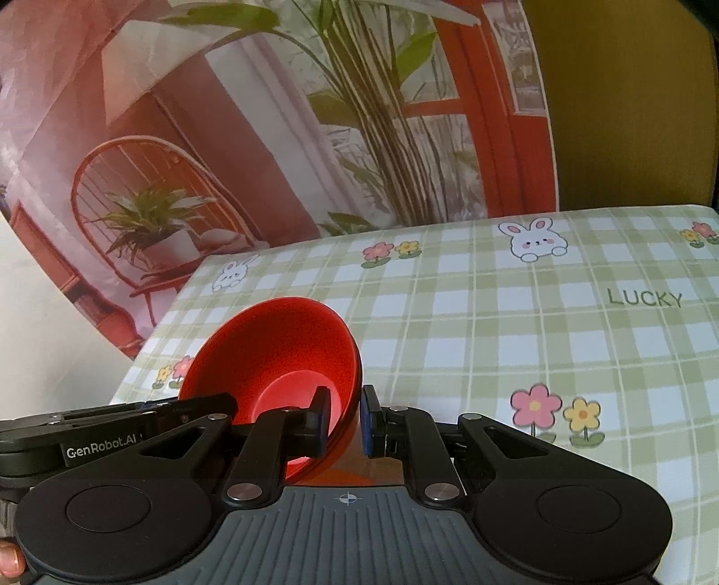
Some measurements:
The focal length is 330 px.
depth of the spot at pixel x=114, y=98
358 mm from the camera.
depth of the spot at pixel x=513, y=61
269 mm from the camera.
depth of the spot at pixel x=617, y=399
194 mm from the camera.
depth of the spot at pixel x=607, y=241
299 mm from the camera.
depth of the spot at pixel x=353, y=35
292 mm from the camera.
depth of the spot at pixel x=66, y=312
864 mm from the camera.
